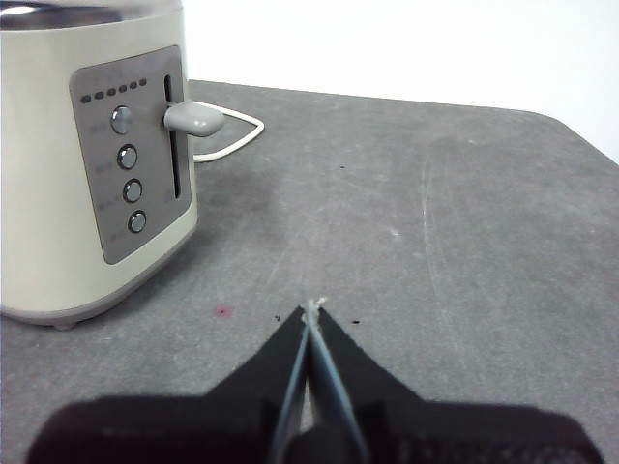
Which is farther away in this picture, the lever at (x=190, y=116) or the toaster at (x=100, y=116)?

the lever

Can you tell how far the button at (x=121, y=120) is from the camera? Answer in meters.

0.227 meters

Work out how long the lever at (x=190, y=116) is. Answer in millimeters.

32 millimeters

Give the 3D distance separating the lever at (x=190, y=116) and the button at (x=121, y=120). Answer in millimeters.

38 millimeters

